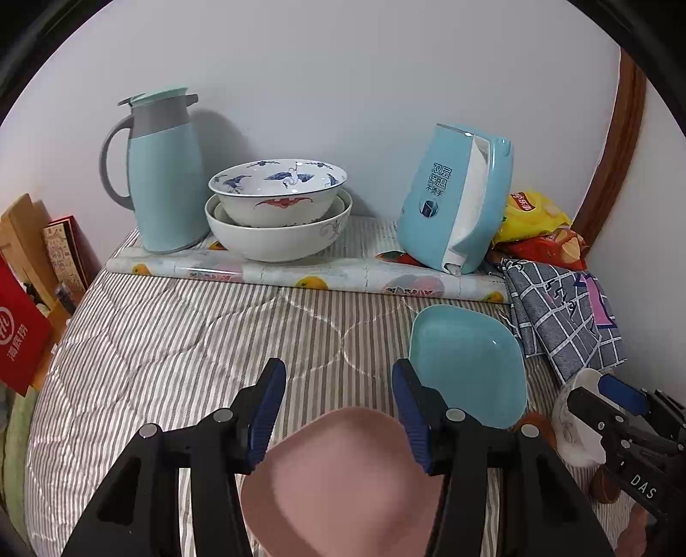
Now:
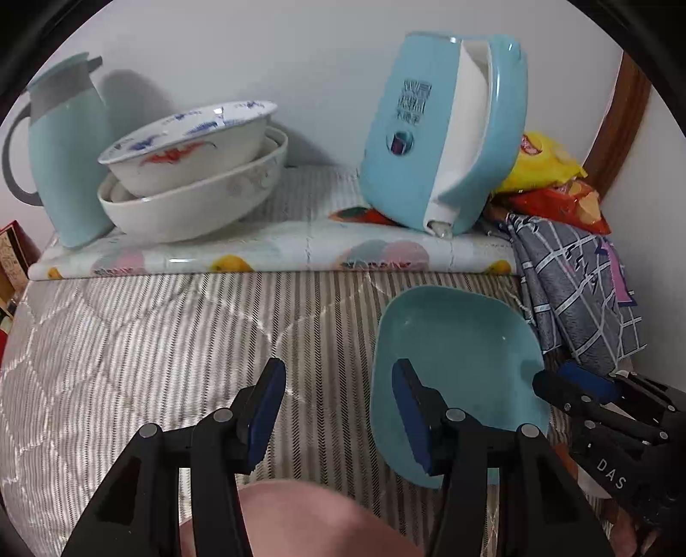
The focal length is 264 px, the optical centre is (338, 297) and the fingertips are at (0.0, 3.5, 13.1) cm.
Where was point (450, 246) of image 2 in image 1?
[459, 281]
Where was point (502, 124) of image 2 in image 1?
[494, 196]
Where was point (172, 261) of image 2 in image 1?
[267, 275]
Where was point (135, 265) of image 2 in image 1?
[234, 274]
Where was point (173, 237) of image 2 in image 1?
[271, 258]
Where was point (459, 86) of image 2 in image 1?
[470, 169]
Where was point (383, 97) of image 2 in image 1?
[417, 172]
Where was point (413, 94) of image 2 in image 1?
[439, 174]
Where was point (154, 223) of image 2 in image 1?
[258, 247]
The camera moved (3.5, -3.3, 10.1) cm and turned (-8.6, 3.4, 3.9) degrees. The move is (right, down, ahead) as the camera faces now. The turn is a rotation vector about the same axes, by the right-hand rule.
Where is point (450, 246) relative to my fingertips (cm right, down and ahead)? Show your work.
In image 1: (459, 281)
Lens distortion: too large to triangulate
Depth by eye ≈ 21.4 cm
Right of the camera ≈ 9.8 cm
Down from the camera ≈ -4.5 cm
Offset = (right, down, depth) − fingertips = (9.8, -4.5, 21.4) − (0.0, 3.5, 13.1) = (9.8, -8.0, 8.3) cm
Is that point where the fingertips would close? no
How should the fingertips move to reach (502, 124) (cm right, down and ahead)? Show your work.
In image 1: (494, 196)
Lens distortion: too large to triangulate
Depth by eye ≈ 11.2 cm
Right of the camera ≈ 10.1 cm
Down from the camera ≈ -10.7 cm
Offset = (right, down, depth) − fingertips = (10.1, -10.7, 11.2) − (0.0, 3.5, 13.1) = (10.1, -14.2, -1.9) cm
Is that point where the fingertips would close? no
